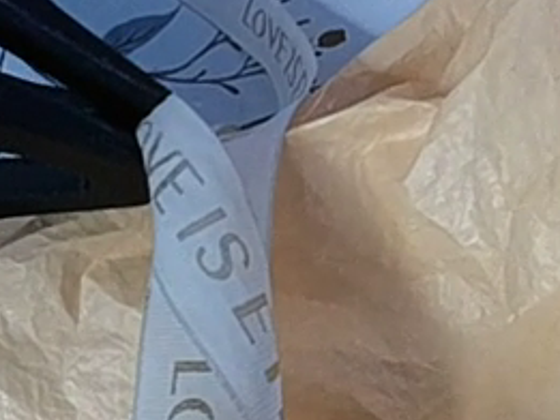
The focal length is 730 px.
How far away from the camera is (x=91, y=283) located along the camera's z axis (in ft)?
0.47

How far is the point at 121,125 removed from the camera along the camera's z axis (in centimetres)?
14.5

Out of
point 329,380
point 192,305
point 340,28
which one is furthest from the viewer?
point 340,28

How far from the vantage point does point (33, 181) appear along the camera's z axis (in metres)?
0.14

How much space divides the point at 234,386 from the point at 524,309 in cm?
5.2

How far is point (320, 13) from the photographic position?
0.24 m

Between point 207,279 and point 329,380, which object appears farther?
point 329,380

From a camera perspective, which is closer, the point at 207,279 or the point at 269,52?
the point at 207,279

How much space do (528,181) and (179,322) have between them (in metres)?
0.07

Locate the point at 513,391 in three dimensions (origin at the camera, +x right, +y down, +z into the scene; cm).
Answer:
(3.9, 3.1, 11.6)

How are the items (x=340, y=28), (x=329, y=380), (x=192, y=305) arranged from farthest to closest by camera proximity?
(x=340, y=28) > (x=329, y=380) > (x=192, y=305)

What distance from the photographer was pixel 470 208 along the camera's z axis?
130 millimetres

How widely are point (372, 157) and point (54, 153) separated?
0.06 m

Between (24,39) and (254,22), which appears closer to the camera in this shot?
(24,39)

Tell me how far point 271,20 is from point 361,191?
0.13 meters

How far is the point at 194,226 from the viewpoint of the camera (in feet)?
0.38

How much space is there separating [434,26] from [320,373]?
0.383ft

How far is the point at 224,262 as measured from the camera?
0.11 meters

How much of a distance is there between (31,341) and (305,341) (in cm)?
5.5

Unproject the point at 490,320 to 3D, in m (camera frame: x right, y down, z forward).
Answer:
(0.037, 0.020, 0.123)

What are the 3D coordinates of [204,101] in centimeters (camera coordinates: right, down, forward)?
(-2.5, -3.7, 24.4)

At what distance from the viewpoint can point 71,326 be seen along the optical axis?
14.3cm

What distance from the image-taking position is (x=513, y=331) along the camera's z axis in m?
0.12
